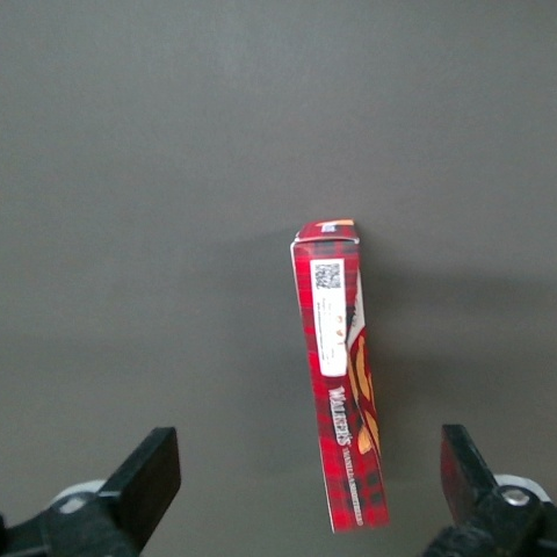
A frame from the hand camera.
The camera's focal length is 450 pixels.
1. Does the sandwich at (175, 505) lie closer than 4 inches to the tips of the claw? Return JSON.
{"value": null}
